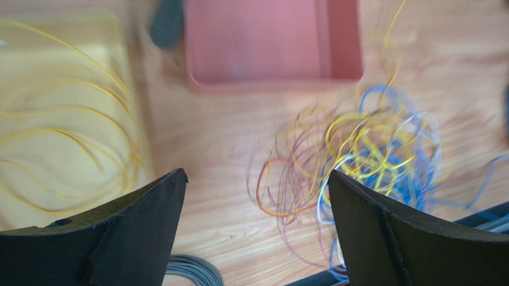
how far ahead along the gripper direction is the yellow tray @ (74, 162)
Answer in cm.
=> 6.1 cm
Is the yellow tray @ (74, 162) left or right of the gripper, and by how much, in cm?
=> 17.4 cm left
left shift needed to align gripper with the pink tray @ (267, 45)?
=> no
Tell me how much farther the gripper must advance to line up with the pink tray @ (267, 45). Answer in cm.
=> 20.2 cm
